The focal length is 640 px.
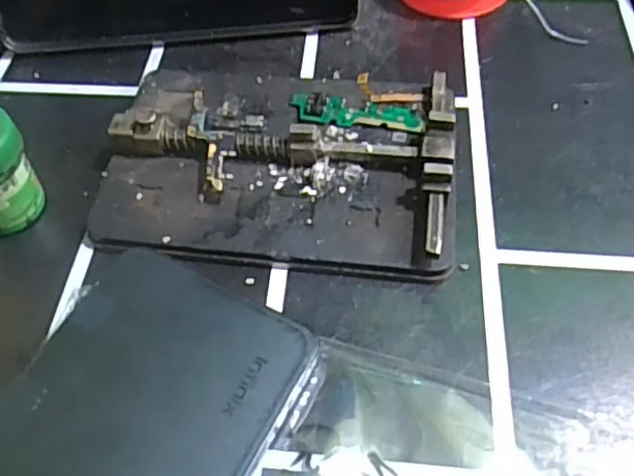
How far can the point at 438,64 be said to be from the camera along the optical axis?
0.927 ft

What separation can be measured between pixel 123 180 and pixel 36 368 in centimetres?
7.8

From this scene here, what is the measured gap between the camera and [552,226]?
0.758 feet

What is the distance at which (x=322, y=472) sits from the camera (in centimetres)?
18.0

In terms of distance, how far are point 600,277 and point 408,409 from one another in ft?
0.266

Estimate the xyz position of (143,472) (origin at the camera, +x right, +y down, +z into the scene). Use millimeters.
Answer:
(-47, 64, 171)

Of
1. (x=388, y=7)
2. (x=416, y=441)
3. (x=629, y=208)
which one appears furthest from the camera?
(x=388, y=7)

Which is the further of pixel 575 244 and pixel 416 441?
pixel 575 244

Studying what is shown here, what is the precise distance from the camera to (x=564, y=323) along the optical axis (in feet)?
0.682

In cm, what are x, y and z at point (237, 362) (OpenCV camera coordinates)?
(-2.4, 3.7, 19.0)

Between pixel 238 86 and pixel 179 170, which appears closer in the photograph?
pixel 179 170

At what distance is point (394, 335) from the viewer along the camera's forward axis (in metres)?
0.205

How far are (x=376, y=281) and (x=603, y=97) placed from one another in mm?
130

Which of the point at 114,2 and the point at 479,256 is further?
the point at 114,2

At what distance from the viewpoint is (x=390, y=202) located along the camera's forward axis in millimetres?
228

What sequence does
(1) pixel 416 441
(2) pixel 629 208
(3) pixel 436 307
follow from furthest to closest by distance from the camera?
1. (2) pixel 629 208
2. (3) pixel 436 307
3. (1) pixel 416 441

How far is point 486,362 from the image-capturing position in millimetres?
200

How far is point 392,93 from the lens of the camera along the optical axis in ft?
0.849

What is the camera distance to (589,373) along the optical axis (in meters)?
0.198

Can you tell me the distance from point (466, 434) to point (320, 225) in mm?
83

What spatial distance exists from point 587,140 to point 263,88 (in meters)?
0.129

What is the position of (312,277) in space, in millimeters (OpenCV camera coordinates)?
(-1, 14, 218)

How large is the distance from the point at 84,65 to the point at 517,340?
218 millimetres
